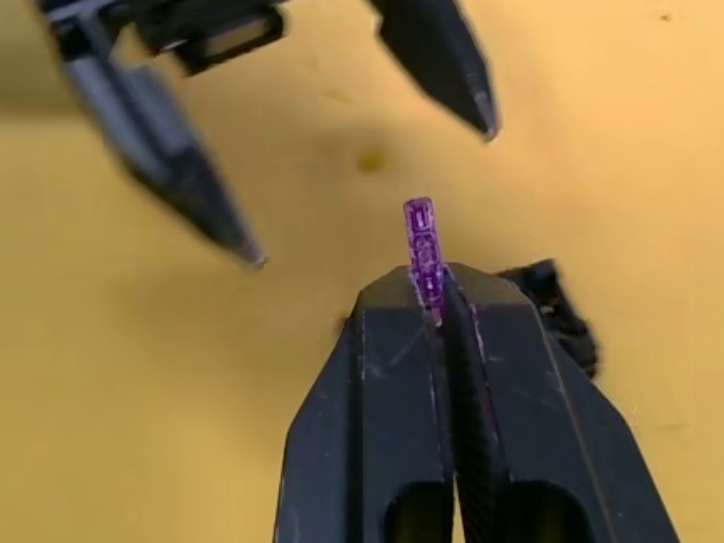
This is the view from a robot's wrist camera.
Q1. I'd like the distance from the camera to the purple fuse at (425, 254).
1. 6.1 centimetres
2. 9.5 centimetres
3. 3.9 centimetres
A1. 2

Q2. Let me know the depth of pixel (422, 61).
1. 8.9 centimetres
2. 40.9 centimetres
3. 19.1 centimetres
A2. 3

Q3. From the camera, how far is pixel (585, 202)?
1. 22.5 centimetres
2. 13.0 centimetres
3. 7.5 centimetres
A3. 1

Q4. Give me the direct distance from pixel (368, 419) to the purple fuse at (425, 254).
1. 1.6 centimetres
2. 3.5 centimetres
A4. 2

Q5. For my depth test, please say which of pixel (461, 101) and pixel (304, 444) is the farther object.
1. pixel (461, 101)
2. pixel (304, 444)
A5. 1

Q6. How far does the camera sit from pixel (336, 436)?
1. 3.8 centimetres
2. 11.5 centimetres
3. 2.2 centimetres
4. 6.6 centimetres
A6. 4

